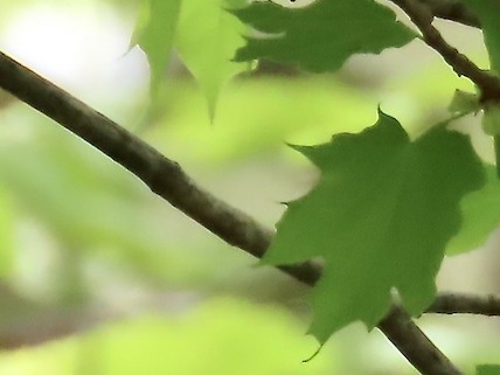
[INFO] the spot at pixel (22,206) z-depth: 52.4 cm
[INFO] more remote of the spot at pixel (176,327) and the sunlit leaf near (379,219): The spot at pixel (176,327)
[INFO] depth of the spot at pixel (37,165): 53.4 cm
[INFO] the spot at pixel (369,189) range from camera: 36.0 cm
[INFO] dist the spot at pixel (22,206) to the sunlit leaf near (379,219): 19.0 cm
[INFO] the spot at pixel (369,189) → the spot at pixel (37,165) length: 19.7 cm
